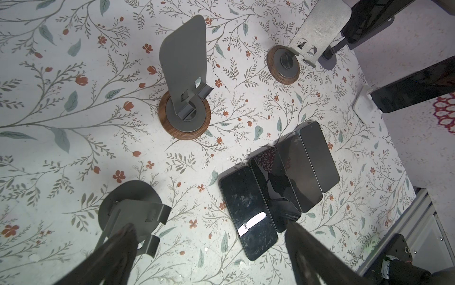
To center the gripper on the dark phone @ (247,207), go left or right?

right

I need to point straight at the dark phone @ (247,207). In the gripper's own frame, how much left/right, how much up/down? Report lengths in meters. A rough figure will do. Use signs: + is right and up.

(0.06, -0.14)

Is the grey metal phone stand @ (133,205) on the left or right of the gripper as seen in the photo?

left

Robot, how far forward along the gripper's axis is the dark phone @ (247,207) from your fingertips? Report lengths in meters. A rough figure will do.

0.15

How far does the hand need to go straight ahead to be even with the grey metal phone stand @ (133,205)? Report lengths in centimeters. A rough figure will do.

6

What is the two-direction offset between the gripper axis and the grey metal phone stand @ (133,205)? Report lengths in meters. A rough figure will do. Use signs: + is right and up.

(-0.08, -0.04)

